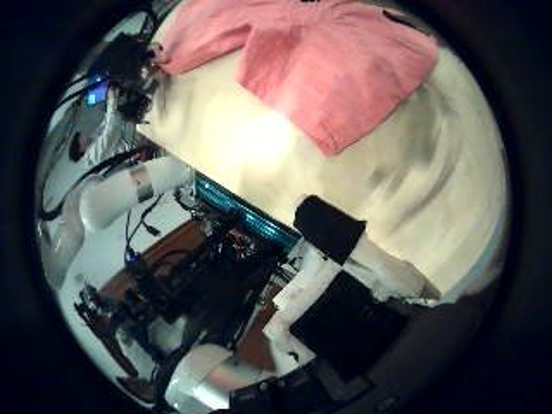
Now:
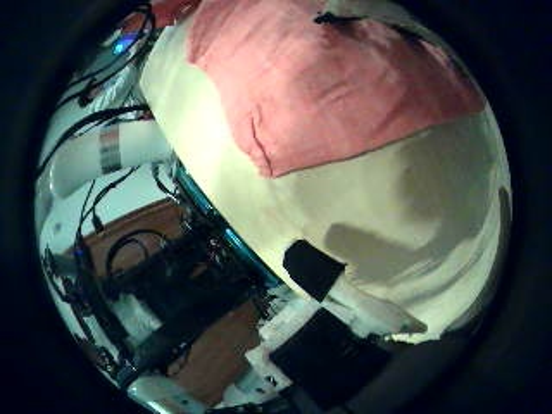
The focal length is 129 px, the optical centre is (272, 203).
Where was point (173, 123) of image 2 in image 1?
[195, 153]
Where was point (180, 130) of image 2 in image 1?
[203, 157]
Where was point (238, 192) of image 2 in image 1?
[252, 180]
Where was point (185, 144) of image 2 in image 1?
[210, 164]
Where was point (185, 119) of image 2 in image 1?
[206, 149]
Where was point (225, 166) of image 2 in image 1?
[241, 169]
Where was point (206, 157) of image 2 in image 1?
[228, 168]
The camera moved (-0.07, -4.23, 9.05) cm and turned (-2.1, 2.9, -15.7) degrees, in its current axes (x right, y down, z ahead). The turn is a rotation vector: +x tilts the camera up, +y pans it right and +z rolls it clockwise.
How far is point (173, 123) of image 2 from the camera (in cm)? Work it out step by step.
Same point in image 1: (195, 153)
Lens distortion: too large to triangulate
Depth by eye ~ 13.0 cm
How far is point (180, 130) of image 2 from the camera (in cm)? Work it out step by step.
Same point in image 1: (203, 157)
Lens distortion: too large to triangulate
Depth by eye ~ 12.5 cm
